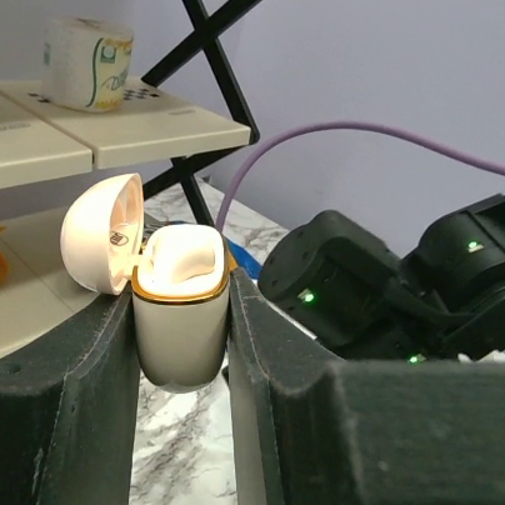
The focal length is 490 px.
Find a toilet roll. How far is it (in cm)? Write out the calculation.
Location: (88, 51)
Endpoints: (80, 109), (91, 21)
Size in pixels = sqrt((91 - 80)**2 + (109 - 21)**2) = 89 px
True size ~ 10.0 cm
Distance = focal length * true size / size in pixels = 490 * 10.0 / 89 = 55.1 cm
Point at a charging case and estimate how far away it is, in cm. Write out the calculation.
Location: (176, 274)
Endpoints: (94, 186), (222, 357)
Size in pixels = sqrt((222 - 94)**2 + (357 - 186)**2) = 214 px
True size ~ 5.0 cm
Distance = focal length * true size / size in pixels = 490 * 5.0 / 214 = 11.4 cm
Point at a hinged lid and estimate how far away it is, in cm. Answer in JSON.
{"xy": [101, 226], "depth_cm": 10.3}
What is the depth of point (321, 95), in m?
0.858
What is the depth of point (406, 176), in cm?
78.8
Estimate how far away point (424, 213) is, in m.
0.782
